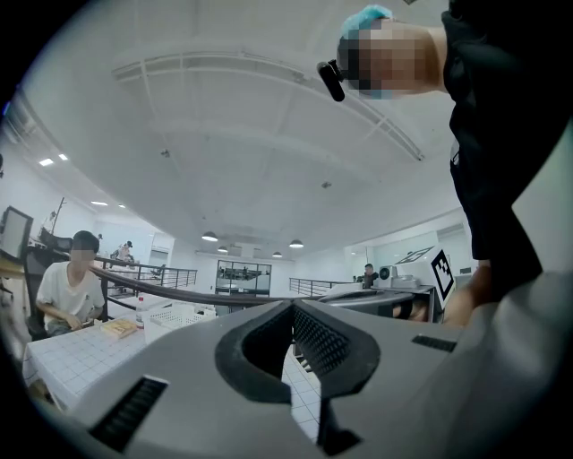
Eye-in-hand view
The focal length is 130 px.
Query: The basket is it farther from camera than the point at [404, 169]? Write 1 for yes and 0 for no.
Result: 0
Query: Give the depth of the point at [330, 160] relative to the camera.
Result: 267 centimetres
Query: Depth reading at the point at [260, 244]?
Result: 758 centimetres
